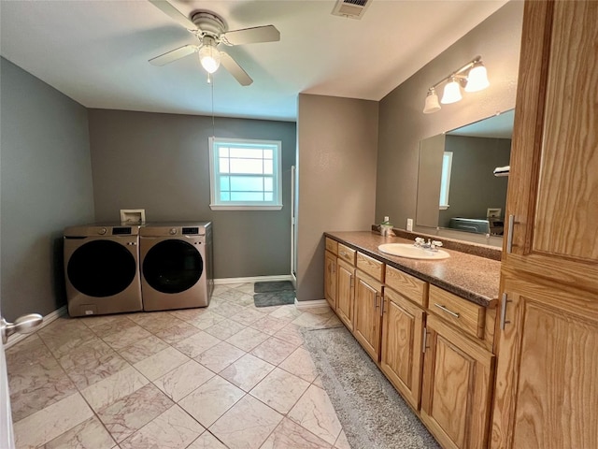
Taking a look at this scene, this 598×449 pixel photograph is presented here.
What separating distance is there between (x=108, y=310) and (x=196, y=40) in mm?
2775

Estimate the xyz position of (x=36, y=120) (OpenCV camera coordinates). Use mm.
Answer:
(-2545, -1012, 2330)

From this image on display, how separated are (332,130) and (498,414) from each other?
2568 millimetres

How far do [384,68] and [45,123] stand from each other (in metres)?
3.36

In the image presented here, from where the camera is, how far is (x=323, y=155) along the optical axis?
272 centimetres

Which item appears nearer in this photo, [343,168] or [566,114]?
[566,114]

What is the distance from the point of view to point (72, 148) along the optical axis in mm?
2811

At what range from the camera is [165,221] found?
3361 mm

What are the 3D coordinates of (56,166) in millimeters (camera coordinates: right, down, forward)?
(-2591, -624, 2564)

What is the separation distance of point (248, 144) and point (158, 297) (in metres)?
2.33

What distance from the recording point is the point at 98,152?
315 cm

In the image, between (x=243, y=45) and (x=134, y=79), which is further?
(x=134, y=79)

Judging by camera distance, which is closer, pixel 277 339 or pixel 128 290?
pixel 277 339

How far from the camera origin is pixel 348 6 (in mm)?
1425

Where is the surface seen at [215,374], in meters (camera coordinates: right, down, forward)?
(-0.61, 1.10, 1.76)

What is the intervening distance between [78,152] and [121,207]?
0.78 m

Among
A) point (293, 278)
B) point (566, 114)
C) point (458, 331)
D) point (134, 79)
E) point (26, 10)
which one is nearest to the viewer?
point (566, 114)

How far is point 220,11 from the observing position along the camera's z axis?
1497 mm

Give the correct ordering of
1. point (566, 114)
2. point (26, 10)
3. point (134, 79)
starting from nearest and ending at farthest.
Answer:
point (566, 114) < point (26, 10) < point (134, 79)

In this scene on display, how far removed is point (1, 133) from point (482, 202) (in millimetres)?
3707

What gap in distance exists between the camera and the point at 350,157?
2789 mm

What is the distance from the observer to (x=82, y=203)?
3.00 meters

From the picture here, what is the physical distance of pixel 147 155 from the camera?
10.7 feet
